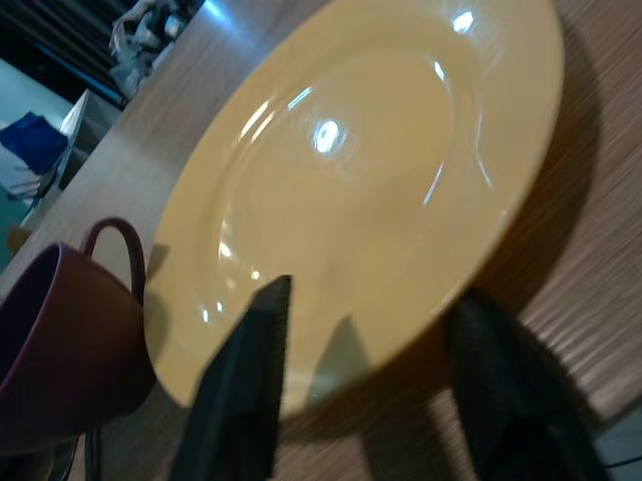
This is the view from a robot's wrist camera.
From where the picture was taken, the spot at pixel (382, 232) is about 13.7 centimetres away.
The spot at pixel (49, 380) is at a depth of 16.8 centimetres.
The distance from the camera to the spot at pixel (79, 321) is 18.0 centimetres.
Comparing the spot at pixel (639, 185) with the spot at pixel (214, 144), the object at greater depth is the spot at pixel (214, 144).
